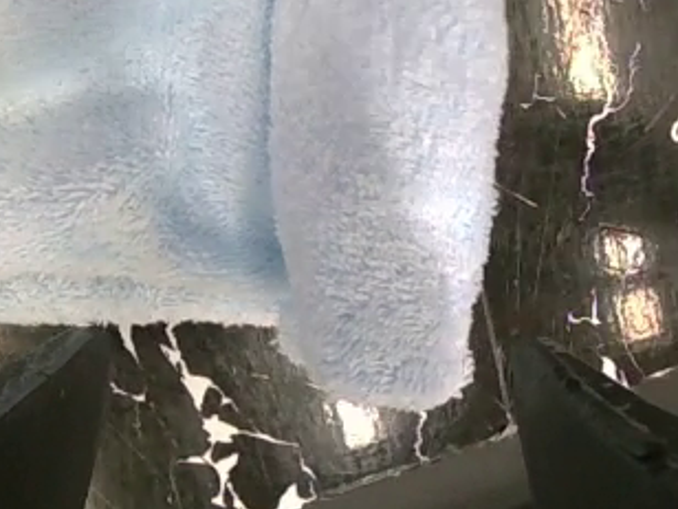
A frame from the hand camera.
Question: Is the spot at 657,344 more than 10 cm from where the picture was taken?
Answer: yes

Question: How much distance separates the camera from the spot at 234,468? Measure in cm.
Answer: 23.4 cm

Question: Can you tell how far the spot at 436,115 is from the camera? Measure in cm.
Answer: 17.1 cm

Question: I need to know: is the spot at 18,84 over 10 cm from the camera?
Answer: yes

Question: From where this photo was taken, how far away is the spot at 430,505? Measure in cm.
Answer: 25.1 cm

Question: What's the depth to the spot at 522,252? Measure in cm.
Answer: 24.0 cm

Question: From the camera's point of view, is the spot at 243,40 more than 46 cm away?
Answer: no

